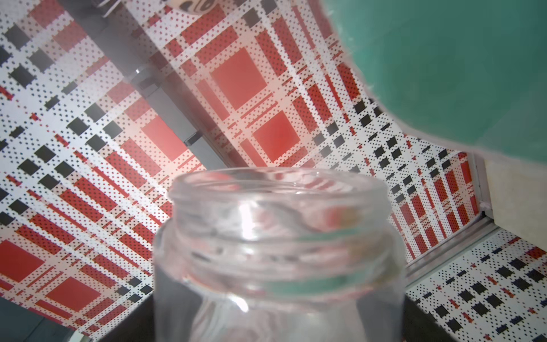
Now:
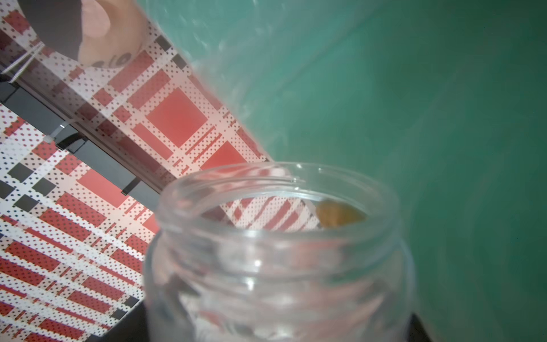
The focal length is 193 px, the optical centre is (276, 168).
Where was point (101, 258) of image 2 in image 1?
[151, 207]
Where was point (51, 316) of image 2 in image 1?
[103, 252]
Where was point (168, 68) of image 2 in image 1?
[237, 26]
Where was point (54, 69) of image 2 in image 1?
[135, 13]
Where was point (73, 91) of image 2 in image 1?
[149, 38]
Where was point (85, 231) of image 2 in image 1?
[141, 179]
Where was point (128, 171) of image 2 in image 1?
[191, 124]
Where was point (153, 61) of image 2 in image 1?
[225, 16]
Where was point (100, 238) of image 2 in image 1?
[153, 188]
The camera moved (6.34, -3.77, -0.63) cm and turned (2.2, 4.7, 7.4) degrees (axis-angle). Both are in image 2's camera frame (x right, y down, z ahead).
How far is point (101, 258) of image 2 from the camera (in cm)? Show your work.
Same point in image 1: (151, 207)
Lens distortion: small, but non-square pixels can throw off triangulation
Depth by eye ~ 34.9 cm
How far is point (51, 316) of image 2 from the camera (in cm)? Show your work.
Same point in image 1: (103, 252)
Lens distortion: small, but non-square pixels can throw off triangulation
Depth by eye ~ 34.9 cm
